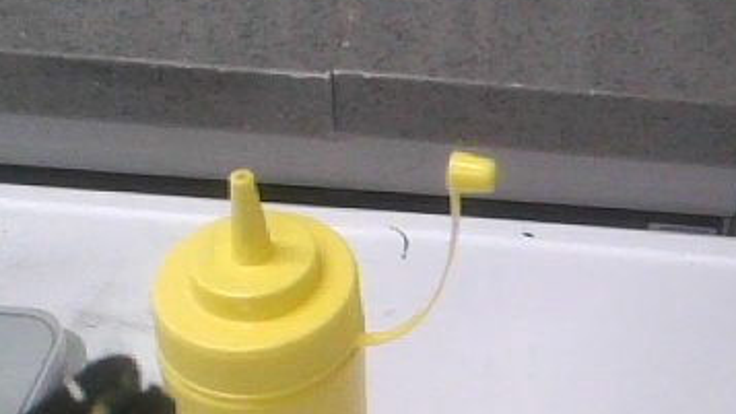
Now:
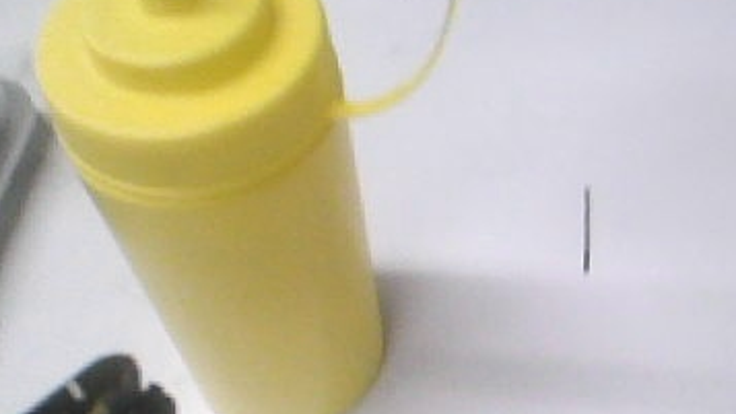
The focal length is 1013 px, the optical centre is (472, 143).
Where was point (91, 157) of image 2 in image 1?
[180, 365]
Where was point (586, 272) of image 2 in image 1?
out of view
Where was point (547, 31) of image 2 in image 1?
[516, 297]
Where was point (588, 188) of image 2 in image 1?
out of view
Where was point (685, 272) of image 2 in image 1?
out of view
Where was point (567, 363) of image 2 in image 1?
out of view
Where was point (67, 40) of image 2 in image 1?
[172, 280]
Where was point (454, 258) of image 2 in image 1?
out of view
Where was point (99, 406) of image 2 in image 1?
on the gripper
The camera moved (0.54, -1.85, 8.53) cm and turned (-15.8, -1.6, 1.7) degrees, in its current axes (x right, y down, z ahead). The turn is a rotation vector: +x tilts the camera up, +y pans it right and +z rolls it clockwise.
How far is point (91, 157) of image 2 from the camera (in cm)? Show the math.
In image 1: (180, 365)
Lens distortion: small
Without the rotation = (180, 365) rotated by (15.8, 1.6, -1.7) degrees = (219, 89)
Shift in x = 219 − 91 = 128 px
Pixels from centre = 219 − 472 = -253 px
Depth = (focal length × move right − pixels from centre × move ahead) ÷ shift = (1013 × 0.54 − (-253) × 8.53) ÷ 128 = (547.02 − (-2158.09)) ÷ 128 = 2705.11 ÷ 128 = 21.1 cm
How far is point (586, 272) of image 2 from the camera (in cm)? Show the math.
In image 1: out of view, so can't triangulate
Depth by eye ≈ 36.6 cm
